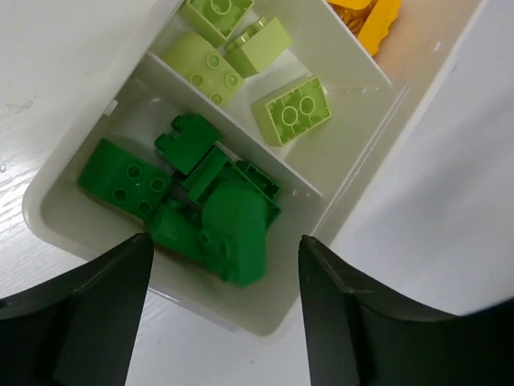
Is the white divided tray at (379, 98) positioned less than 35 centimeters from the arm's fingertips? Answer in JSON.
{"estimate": true}
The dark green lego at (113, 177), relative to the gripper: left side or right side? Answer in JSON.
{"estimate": "left"}
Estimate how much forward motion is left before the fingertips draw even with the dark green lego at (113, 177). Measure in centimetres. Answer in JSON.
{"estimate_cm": 6}
